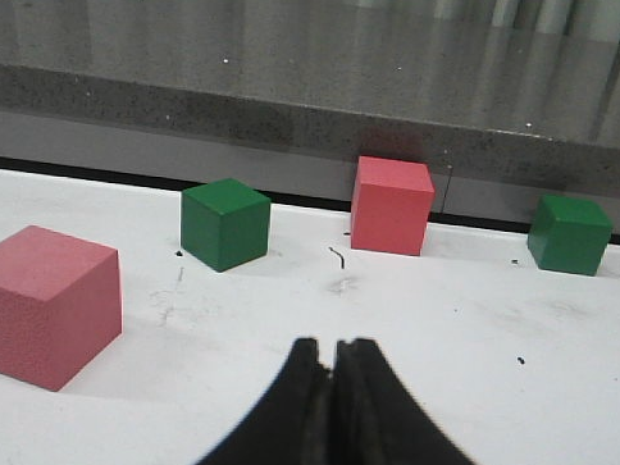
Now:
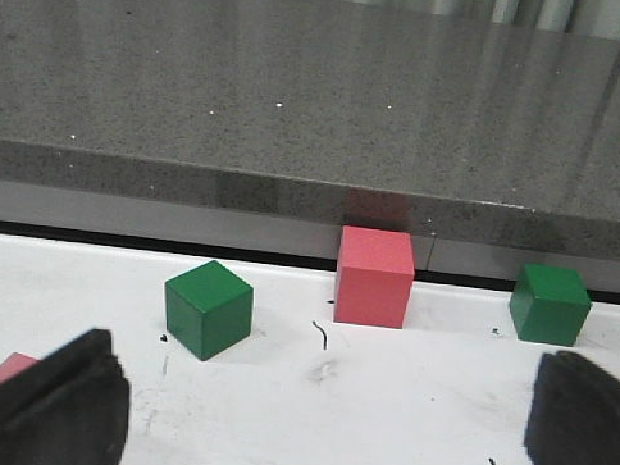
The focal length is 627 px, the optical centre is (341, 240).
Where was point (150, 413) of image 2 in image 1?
[166, 309]
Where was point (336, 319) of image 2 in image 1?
[353, 246]
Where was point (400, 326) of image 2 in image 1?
[418, 253]
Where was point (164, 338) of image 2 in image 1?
[179, 254]
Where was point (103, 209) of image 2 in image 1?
[117, 143]
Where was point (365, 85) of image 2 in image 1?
[375, 54]
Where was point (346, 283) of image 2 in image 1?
[364, 202]
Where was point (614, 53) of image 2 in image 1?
[612, 52]
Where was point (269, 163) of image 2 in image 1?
[285, 95]
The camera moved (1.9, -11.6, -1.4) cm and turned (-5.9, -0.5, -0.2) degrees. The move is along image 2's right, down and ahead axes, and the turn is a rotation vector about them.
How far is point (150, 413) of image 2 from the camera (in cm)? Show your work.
Match in image 1: (166, 309)
Lens distortion: small
With the camera's turn undone = (166, 309) rotated by (5.9, 0.5, 0.2) degrees = (173, 243)
Disparity in y = 243 - 413 = -170 px
Pixels from centre = 243 - 240 = 3 px
Depth = (focal length * move down - pixels from centre * move ahead) / disparity = (627 * (-11.6) - 3 * (-1.4)) / (-170) = (-7273.2 - (-4.2)) / (-170) = -7269 / (-170) = 42.8 cm
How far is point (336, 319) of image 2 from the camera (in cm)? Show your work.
Match in image 1: (353, 246)
Lens distortion: small
With the camera's turn undone = (353, 246) rotated by (5.9, 0.5, 0.2) degrees = (359, 181)
Disparity in y = 181 - 319 = -138 px
Pixels from centre = 181 - 240 = -59 px
Depth = (focal length * move down - pixels from centre * move ahead) / disparity = (627 * (-11.6) - (-59) * (-1.4)) / (-138) = (-7273.2 - 82.6) / (-138) = -7355.8 / (-138) = 53.3 cm
